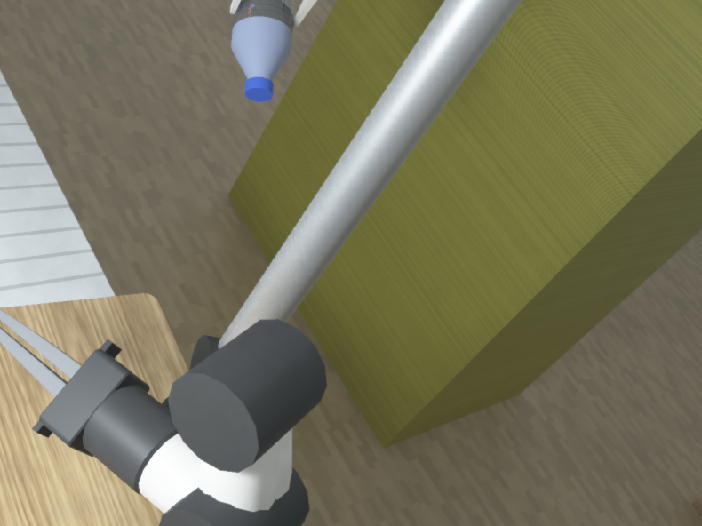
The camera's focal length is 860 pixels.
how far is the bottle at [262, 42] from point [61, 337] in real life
37.6 cm.

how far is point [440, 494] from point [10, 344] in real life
131.8 cm.

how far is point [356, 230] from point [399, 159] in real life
121.0 cm.

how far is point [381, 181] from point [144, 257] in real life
134.4 cm.

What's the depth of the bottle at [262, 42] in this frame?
90.1 cm.

